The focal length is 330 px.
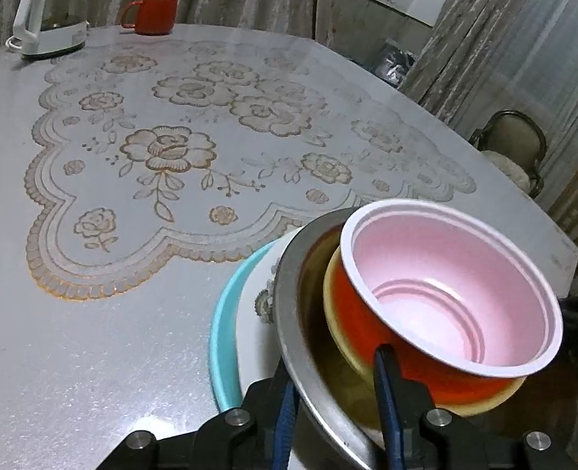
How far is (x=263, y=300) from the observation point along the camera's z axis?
0.516 ft

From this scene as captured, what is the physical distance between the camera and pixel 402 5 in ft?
7.614

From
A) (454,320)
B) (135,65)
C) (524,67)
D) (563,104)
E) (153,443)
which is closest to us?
(153,443)

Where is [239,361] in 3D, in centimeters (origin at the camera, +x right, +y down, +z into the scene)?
(-2.2, 5.1, 13.0)

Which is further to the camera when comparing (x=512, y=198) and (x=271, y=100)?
(x=512, y=198)

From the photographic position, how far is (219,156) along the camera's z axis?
1.003 ft

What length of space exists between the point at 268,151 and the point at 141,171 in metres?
0.133

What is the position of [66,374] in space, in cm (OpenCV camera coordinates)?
(-12.0, 6.7, 13.4)

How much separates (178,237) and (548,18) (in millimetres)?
2791

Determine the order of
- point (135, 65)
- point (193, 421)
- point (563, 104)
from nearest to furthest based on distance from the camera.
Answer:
1. point (193, 421)
2. point (135, 65)
3. point (563, 104)

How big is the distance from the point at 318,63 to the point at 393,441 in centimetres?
77.4

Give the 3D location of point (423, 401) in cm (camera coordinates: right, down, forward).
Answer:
(3.5, 4.5, 7.7)

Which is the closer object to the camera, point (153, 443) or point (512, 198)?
point (153, 443)

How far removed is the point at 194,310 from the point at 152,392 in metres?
0.056

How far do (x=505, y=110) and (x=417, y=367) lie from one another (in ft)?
8.382

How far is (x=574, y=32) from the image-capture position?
1.342 metres

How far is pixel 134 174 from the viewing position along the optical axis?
0.256 meters

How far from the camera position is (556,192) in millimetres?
1768

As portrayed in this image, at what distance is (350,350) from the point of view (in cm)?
11.3

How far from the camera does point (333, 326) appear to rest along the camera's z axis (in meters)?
0.118

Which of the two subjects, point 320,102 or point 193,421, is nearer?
point 193,421

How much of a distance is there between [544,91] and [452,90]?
73.3 cm

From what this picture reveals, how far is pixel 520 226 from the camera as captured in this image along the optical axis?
43.2 cm
